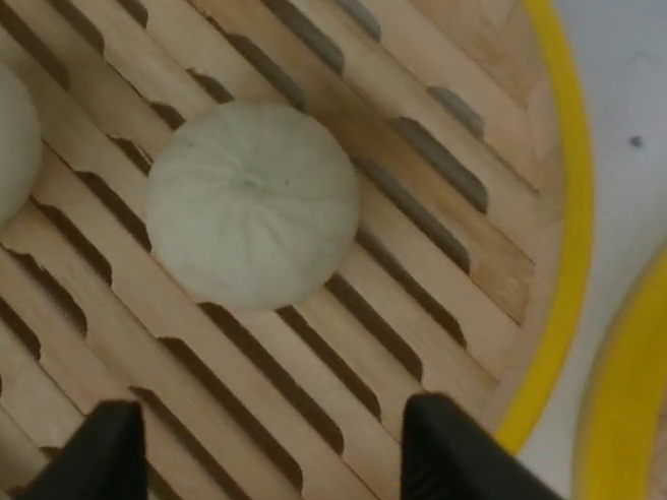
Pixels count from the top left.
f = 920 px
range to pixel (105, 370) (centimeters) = 23.2
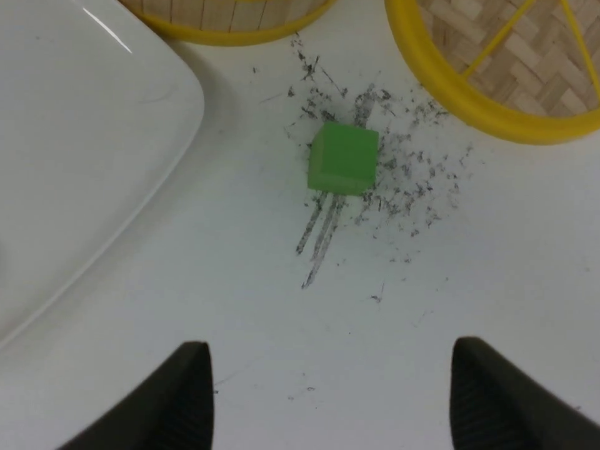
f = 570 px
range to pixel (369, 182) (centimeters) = 34.7
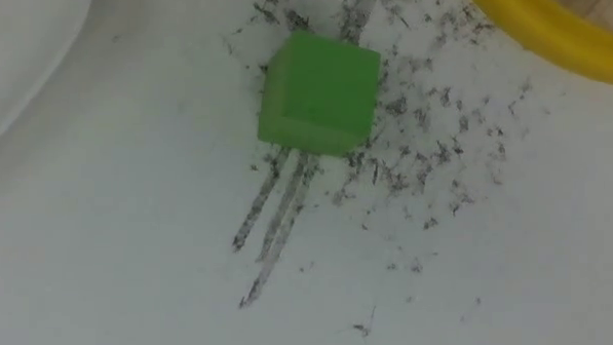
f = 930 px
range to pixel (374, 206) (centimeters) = 37.6
